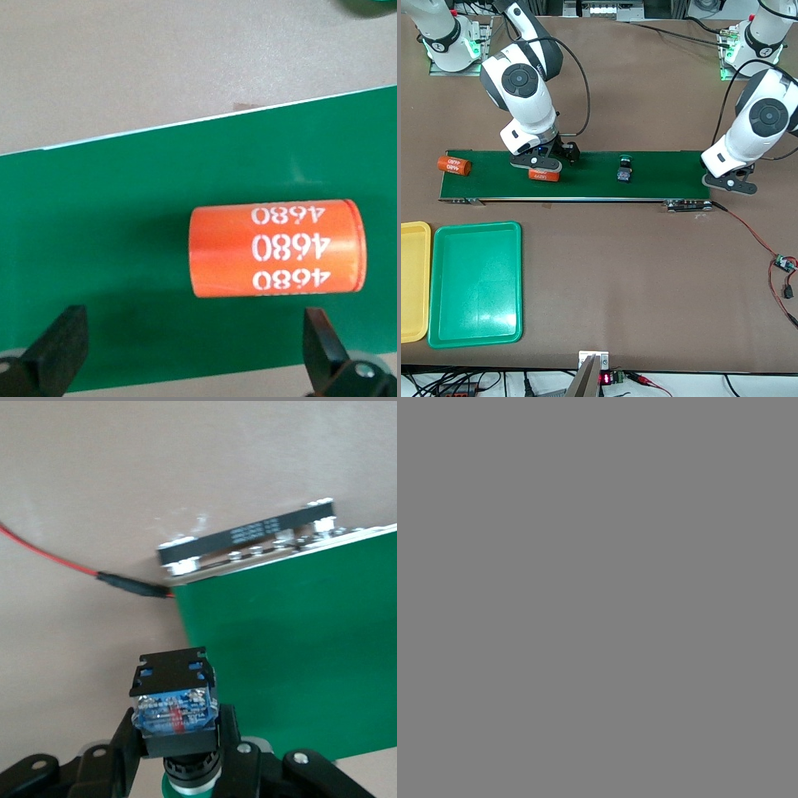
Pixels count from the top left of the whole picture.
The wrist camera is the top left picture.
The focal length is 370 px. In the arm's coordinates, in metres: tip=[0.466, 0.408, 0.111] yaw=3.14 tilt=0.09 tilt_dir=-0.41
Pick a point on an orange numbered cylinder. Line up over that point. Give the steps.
Orange numbered cylinder: pixel (275, 248)
Where the gripper would land: (209, 282)
Gap right in the picture ≈ 0.034 m
Gap up in the picture ≈ 0.031 m
Picture right, in the arm's axes = (cos(yaw), sin(yaw)) = (cos(3.14), sin(3.14)) = (-1.000, 0.002)
Picture up, in the arm's axes = (-sin(yaw), cos(yaw)) = (-0.002, -1.000)
Move = gap right × picture right + gap up × picture up = 0.034 × (-1.000, 0.002) + 0.031 × (-0.002, -1.000) = (-0.034, -0.031) m
Target = tip + move = (0.466, 0.408) + (-0.034, -0.031) = (0.432, 0.377) m
Length of the move = √((-0.034)² + (-0.031)²) = 0.046 m
Lined up before the move (within 0.02 m)? 0.046 ≥ 0.02, so no
